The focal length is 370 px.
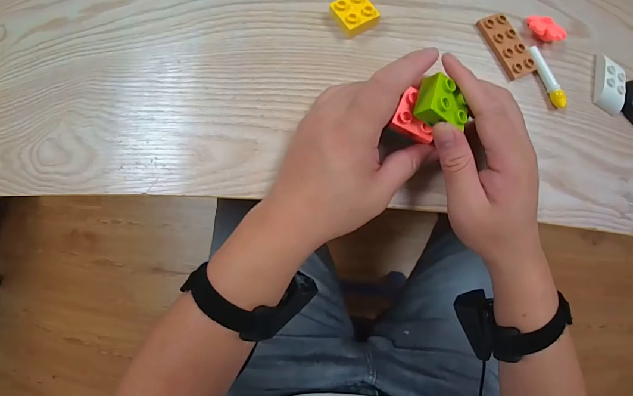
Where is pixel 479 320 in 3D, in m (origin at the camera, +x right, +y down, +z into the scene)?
(0.153, 0.109, 0.304)

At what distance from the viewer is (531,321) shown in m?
0.243

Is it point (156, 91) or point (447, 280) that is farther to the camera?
point (447, 280)

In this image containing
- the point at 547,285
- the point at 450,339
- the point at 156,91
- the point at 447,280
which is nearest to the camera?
the point at 547,285

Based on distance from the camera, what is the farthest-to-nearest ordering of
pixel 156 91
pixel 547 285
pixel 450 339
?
1. pixel 450 339
2. pixel 156 91
3. pixel 547 285

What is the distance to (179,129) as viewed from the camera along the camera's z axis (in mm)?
306

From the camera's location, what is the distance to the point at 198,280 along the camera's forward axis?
0.268m

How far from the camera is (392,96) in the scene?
8.43 inches

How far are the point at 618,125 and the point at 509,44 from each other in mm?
153

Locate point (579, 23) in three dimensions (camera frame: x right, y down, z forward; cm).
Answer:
(28.3, -20.2, 29.0)

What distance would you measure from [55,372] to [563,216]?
5.078 ft

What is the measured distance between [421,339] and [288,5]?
420 millimetres

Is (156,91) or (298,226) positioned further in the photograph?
(156,91)

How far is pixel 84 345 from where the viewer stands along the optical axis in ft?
3.203

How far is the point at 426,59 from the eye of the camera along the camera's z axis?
8.53 inches

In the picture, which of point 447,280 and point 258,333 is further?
point 447,280

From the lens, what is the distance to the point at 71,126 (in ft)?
1.012

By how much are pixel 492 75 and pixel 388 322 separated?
342 millimetres

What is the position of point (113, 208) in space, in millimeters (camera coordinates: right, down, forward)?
(-644, 17, 1044)

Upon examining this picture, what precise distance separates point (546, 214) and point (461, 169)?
131mm

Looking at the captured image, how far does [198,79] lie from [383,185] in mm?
188

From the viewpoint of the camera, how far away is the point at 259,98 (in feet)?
0.990

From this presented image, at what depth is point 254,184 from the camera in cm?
30.2
